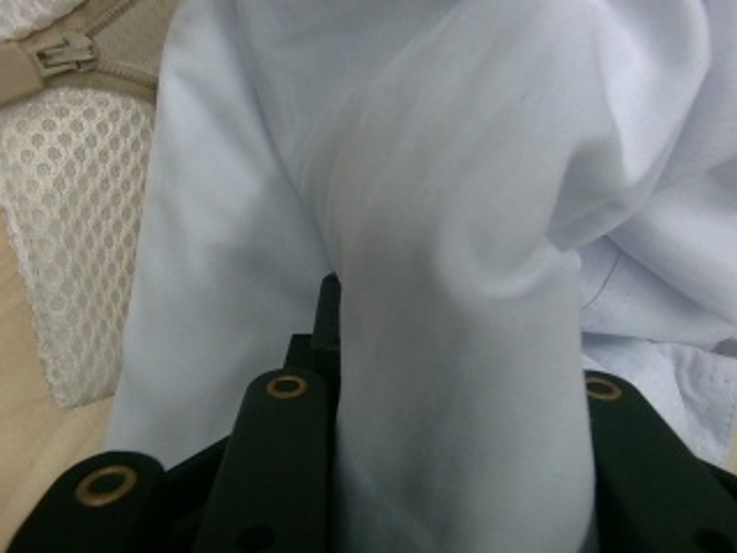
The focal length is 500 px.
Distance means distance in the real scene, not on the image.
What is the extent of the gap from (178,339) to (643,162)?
0.310 ft

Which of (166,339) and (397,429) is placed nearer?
(397,429)

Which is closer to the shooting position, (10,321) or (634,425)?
(634,425)

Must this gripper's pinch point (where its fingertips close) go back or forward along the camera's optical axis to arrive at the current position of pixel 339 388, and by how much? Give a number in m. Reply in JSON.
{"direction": "back", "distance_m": 0.030}

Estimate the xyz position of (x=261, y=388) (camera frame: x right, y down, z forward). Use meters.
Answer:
(-0.017, 0.017, 0.078)

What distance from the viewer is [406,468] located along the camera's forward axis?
6.5 centimetres

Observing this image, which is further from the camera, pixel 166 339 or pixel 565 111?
pixel 166 339

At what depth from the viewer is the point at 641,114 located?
0.252ft

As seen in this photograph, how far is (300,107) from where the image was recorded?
0.344 feet

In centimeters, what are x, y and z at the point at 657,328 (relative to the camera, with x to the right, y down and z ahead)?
(6.6, 1.2, 11.3)

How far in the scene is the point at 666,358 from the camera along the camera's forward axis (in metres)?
0.12

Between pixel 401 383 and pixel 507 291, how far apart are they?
0.02 m

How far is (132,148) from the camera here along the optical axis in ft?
0.38

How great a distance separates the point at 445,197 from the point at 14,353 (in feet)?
0.43

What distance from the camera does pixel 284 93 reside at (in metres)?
0.11

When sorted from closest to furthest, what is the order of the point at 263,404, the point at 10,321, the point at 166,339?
the point at 263,404 < the point at 166,339 < the point at 10,321

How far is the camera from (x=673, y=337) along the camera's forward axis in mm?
114

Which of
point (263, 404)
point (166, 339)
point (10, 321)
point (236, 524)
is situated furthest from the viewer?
point (10, 321)

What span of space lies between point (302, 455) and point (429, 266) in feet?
0.09

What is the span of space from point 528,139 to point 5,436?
0.15m

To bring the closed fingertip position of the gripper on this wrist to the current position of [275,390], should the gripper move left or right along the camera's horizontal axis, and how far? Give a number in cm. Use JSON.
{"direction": "left", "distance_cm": 2.4}

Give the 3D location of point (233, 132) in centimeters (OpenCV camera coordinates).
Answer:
(-3.2, -3.4, 11.7)

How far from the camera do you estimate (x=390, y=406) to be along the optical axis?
68 mm

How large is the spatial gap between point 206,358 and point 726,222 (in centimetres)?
11.1

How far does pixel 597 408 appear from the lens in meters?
0.07

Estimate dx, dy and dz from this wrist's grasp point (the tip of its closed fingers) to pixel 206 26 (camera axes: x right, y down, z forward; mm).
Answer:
(-47, -65, 0)

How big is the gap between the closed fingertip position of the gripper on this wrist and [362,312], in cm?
4.1
